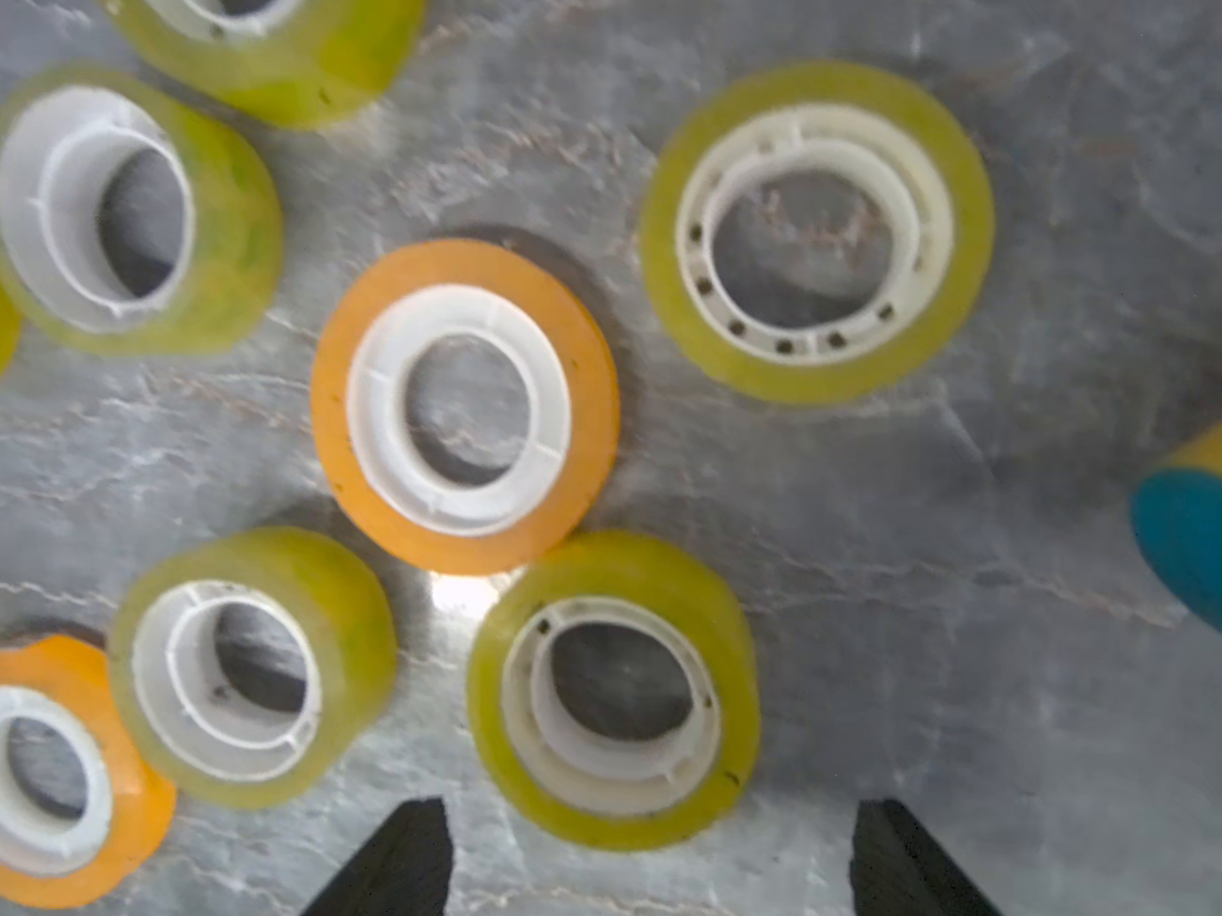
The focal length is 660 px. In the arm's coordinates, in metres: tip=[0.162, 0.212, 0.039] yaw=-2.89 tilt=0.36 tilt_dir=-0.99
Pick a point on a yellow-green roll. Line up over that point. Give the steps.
Yellow-green roll: pixel (616, 693)
Where the gripper would land: (657, 776)
Offset right in the image ≈ -0.008 m
Offset up in the image ≈ 0.007 m
Image right, in the arm's axes = (cos(yaw), sin(yaw)) = (cos(-2.89), sin(-2.89)) = (-0.969, -0.249)
Image up, in the arm's axes = (-sin(yaw), cos(yaw)) = (0.249, -0.969)
Move = offset right × image right + offset up × image up = -0.008 × (-0.969, -0.249) + 0.007 × (0.249, -0.969) = (0.009, -0.005) m
Goal = tip + move = (0.162, 0.212) + (0.009, -0.005) = (0.171, 0.207) m
Length of the move = √(0.009² + (-0.005)²) = 0.010 m
Lined up to begin with (within 0.02 m)? 0.010 < 0.02, so yes
